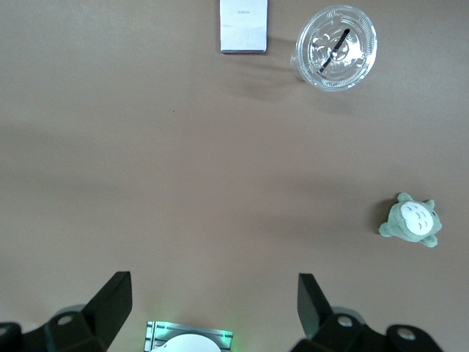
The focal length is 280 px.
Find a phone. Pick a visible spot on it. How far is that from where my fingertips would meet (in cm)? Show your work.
Where the fingertips would meet: at (217, 280), depth ≈ 16.4 cm
Phone: at (242, 26), depth ≈ 45.1 cm
Forward = object depth - fingertip depth = 45.1 - 16.4 = 28.7 cm
Right of the fingertips ≈ 2.1 cm
Down from the fingertips ≈ -30.2 cm
Distance = √(forward² + right² + down²) = √(28.7² + 2.1² + (-30.2)²) = 41.7 cm
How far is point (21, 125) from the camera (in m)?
0.502
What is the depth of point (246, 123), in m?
0.511
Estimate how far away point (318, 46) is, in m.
0.349
